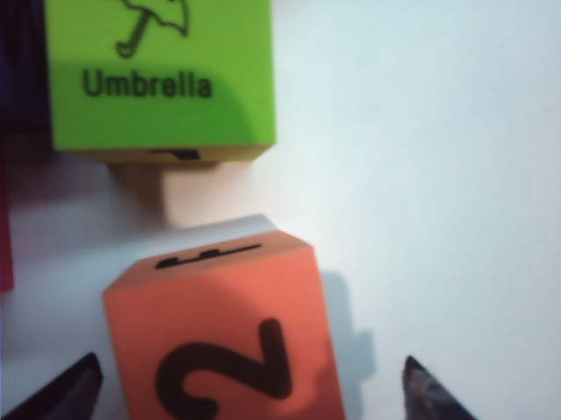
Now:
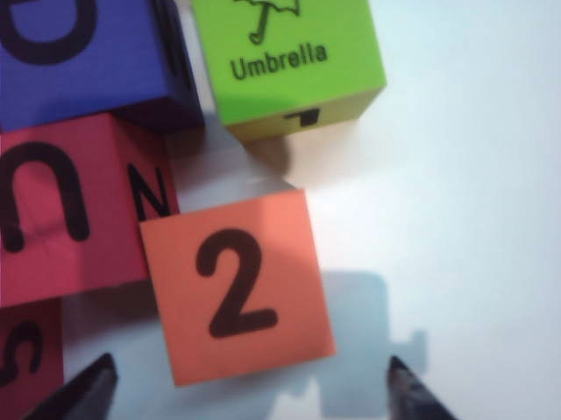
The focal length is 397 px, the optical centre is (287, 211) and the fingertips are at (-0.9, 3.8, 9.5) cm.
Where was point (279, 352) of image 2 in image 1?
out of view
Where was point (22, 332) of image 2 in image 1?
out of view
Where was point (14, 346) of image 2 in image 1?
out of view
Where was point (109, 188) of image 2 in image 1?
out of view
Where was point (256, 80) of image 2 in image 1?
[114, 101]
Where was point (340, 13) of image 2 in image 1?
[236, 47]
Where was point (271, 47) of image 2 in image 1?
[142, 66]
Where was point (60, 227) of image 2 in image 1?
out of view
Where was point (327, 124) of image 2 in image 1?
[214, 161]
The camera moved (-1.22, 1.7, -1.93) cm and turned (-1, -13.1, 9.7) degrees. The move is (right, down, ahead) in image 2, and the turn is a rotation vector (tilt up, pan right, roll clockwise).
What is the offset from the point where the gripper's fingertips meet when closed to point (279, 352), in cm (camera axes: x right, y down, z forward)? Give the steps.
In image 1: out of view, so can't triangulate
Estimated depth ≈ 11.7 cm
Right of the camera = (x − centre x) × depth / focal length = (279 − 287) × 11.7 / 397 = -0.2 cm
Down from the camera = (y − centre y) × depth / focal length = (352 − 211) × 11.7 / 397 = 4.2 cm
From the fingertips = (right, down, depth) − fingertips = (-0.2, 4.2, 11.7) − (-0.9, 3.8, 9.5) = (0.7, 0.4, 2.2) cm
Between the fingers? no
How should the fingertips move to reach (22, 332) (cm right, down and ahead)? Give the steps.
In image 1: out of view, so can't triangulate
Estimated depth ≈ 14.5 cm
Right of the camera = (x − centre x) × depth / focal length = (22 − 287) × 14.5 / 397 = -9.7 cm
Down from the camera = (y − centre y) × depth / focal length = (332 − 211) × 14.5 / 397 = 4.4 cm
From the fingertips = (right, down, depth) − fingertips = (-9.7, 4.4, 14.5) − (-0.9, 3.8, 9.5) = (-8.8, 0.6, 5.0) cm
Between the fingers? no
